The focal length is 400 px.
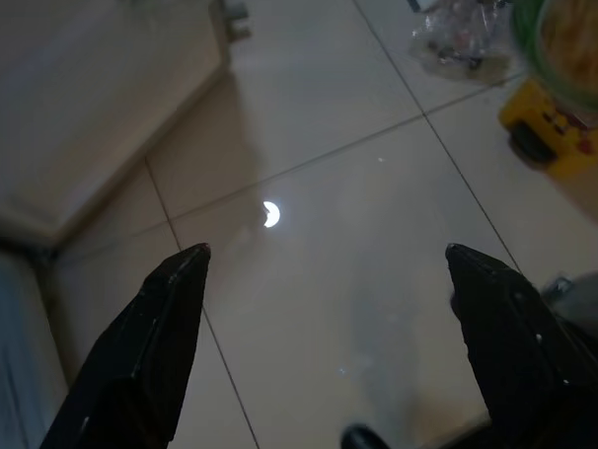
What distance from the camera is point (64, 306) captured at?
28.35 inches

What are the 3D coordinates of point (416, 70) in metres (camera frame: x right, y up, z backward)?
(0.245, 0.321, -0.820)

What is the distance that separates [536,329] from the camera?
0.072 m

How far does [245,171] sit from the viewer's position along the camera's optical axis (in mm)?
776

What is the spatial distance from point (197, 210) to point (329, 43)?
17.65 inches

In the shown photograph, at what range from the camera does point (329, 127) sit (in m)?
0.801

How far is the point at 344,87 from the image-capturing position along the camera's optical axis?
0.818 m

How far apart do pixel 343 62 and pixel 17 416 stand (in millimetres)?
809

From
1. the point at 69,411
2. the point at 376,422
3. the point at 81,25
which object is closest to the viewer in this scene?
the point at 69,411

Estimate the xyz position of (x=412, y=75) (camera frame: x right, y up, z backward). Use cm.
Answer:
(23.6, 31.0, -81.8)

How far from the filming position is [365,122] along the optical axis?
2.630 ft

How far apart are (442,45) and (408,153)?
245mm

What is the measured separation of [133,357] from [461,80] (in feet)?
2.919

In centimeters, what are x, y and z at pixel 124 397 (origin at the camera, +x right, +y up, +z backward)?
(-3.0, -2.9, -6.7)

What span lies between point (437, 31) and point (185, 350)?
0.901m

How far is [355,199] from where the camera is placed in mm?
769

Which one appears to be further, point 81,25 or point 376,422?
point 376,422

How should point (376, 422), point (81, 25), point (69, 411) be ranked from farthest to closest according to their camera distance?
1. point (376, 422)
2. point (81, 25)
3. point (69, 411)

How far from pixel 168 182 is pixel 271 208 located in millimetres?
207

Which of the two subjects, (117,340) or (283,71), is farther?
(283,71)

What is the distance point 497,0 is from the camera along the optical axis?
0.810m

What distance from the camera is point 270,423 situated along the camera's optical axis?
0.636 meters
